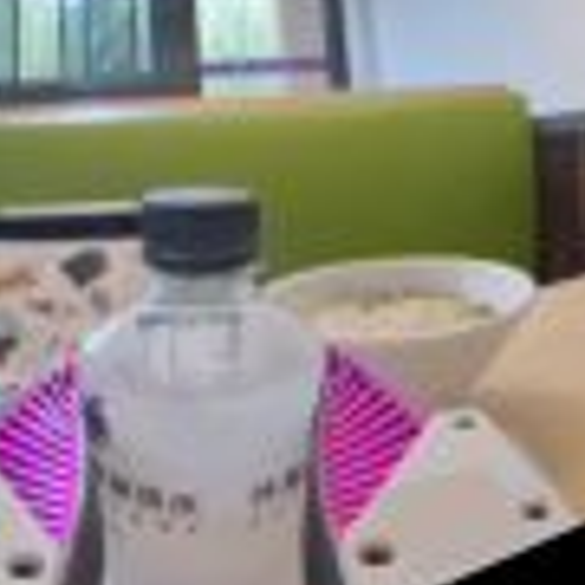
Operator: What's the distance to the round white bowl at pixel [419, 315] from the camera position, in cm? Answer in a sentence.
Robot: The camera sees the round white bowl at pixel [419, 315] at a depth of 42.5 centimeters.
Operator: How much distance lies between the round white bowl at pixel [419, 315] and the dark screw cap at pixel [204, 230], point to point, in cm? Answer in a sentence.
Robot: Taking depth into account, the round white bowl at pixel [419, 315] and the dark screw cap at pixel [204, 230] are 33.6 centimeters apart.
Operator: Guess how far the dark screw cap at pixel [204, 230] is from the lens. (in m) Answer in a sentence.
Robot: From the lens, the dark screw cap at pixel [204, 230] is about 0.110 meters away.
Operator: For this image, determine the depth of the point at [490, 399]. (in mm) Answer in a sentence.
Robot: The camera sees the point at [490, 399] at a depth of 420 millimeters.
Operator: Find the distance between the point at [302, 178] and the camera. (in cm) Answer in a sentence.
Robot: The distance from the camera to the point at [302, 178] is 111.5 centimeters.
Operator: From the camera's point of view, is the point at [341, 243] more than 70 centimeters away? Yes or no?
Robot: yes
